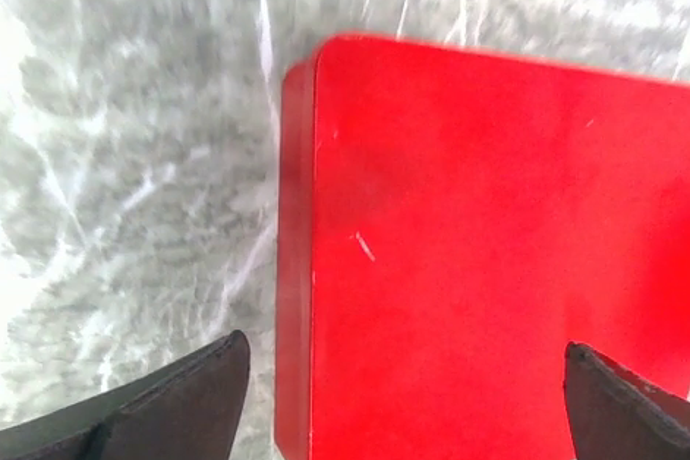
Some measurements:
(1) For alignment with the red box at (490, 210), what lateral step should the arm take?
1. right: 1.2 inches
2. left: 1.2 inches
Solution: 1. right: 1.2 inches
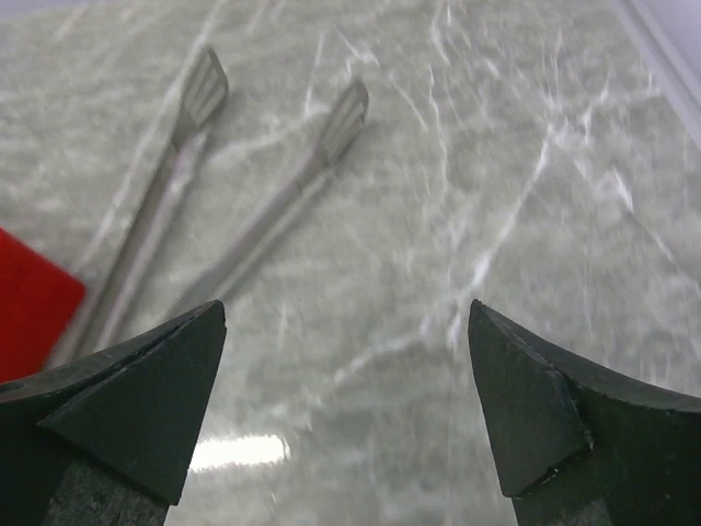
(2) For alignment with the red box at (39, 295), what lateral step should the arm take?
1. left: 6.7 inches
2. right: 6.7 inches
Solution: 1. left: 6.7 inches
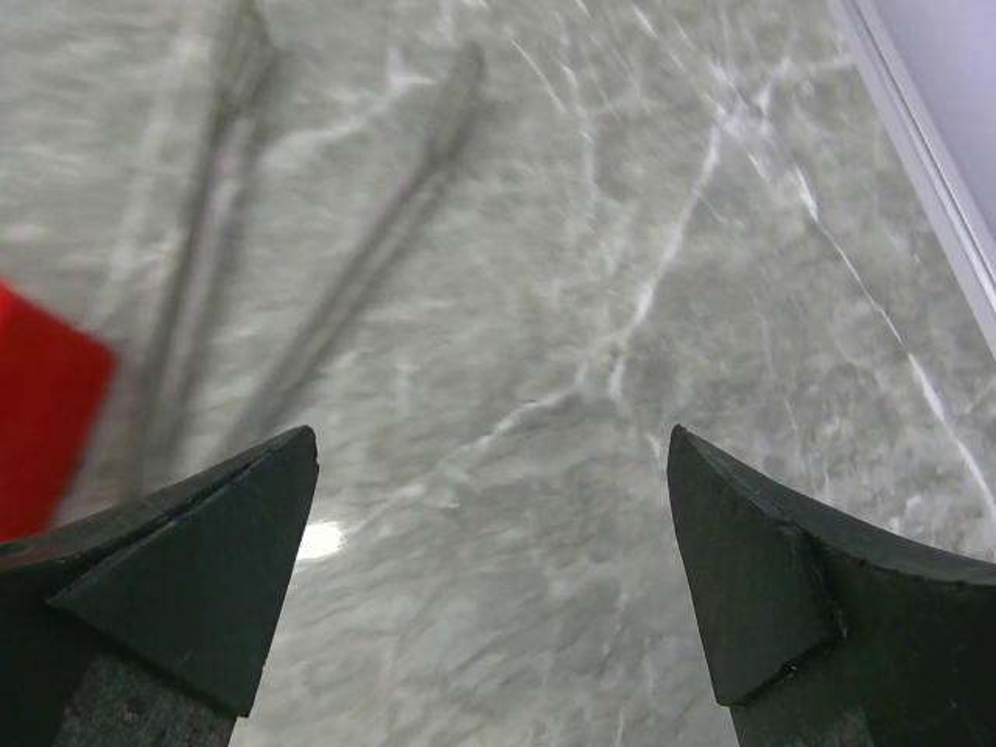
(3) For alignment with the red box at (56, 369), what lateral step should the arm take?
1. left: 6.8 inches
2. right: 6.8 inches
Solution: 1. left: 6.8 inches
